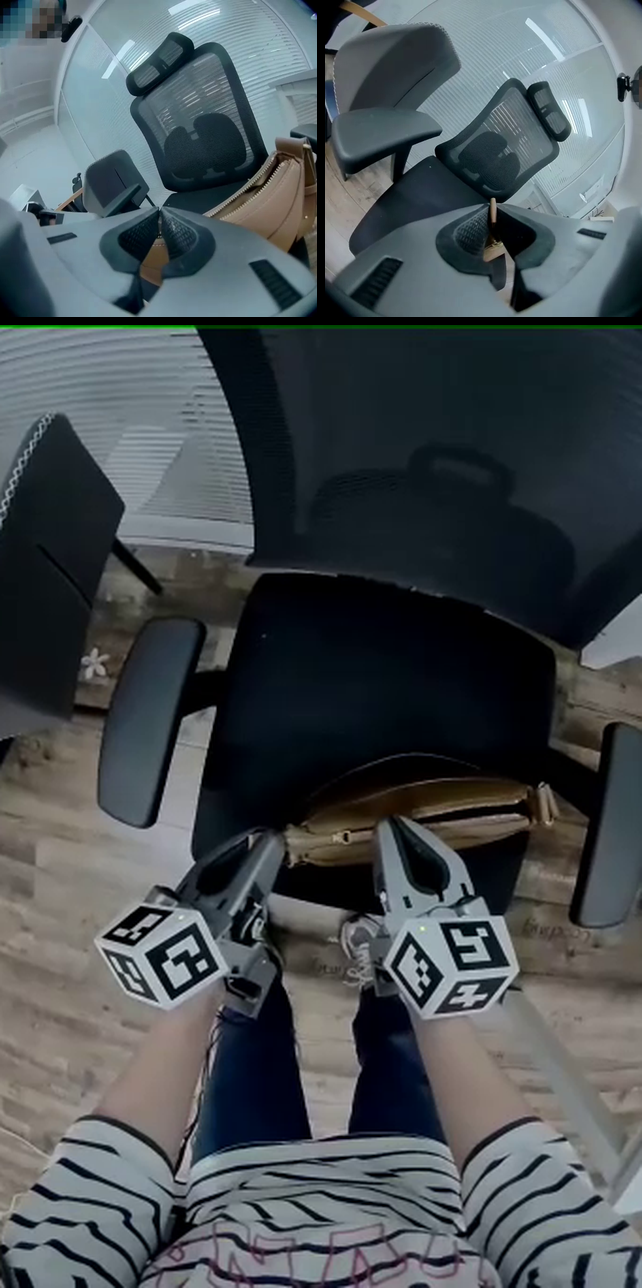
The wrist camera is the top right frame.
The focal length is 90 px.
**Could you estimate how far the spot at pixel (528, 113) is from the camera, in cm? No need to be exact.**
43cm.

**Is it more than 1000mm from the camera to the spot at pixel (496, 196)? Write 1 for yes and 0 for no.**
0

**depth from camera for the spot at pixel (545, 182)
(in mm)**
Approximately 764mm.

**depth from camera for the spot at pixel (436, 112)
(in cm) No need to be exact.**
Maybe 54cm.

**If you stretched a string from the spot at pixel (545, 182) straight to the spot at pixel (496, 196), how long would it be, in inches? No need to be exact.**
Approximately 22in.

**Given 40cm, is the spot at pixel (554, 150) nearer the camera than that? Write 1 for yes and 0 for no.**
0

